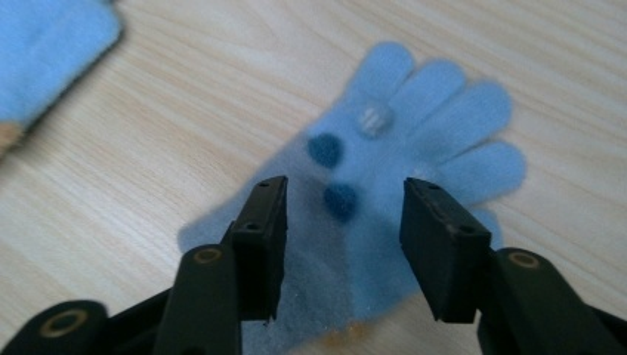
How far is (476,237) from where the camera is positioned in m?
0.066

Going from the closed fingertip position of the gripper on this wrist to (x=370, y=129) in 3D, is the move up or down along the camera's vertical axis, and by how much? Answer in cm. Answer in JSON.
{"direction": "up", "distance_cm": 2.4}

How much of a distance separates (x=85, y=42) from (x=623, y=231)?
0.734 feet

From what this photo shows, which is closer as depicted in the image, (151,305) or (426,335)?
(151,305)

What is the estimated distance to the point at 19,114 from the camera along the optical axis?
0.424 ft

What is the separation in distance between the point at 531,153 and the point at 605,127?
0.029m

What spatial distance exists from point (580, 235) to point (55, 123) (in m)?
0.218

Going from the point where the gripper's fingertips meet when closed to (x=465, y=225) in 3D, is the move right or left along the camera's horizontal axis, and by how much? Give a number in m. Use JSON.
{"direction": "right", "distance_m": 0.024}

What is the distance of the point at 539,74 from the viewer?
12.7 centimetres

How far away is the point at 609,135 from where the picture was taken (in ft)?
0.399

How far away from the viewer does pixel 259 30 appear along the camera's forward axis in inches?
5.46

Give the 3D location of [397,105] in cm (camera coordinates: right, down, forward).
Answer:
(3.2, -2.7, 12.2)

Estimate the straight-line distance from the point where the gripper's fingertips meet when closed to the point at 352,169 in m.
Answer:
0.012

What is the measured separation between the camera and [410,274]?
0.357 feet

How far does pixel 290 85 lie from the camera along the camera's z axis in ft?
0.441

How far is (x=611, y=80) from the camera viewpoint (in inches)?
4.88

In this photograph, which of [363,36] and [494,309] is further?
[363,36]

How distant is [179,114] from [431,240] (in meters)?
0.112

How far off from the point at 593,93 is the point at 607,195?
0.130 feet

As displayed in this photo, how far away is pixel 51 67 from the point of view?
132 mm

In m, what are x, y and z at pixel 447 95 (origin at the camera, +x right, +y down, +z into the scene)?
(0.051, -0.031, 0.122)

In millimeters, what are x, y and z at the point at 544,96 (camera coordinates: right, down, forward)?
(91, -32, 125)

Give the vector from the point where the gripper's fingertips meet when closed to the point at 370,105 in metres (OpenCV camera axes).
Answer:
(0.013, -0.034, 0.010)

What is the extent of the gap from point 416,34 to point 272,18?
6.1 cm

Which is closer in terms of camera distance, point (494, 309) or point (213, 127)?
point (494, 309)
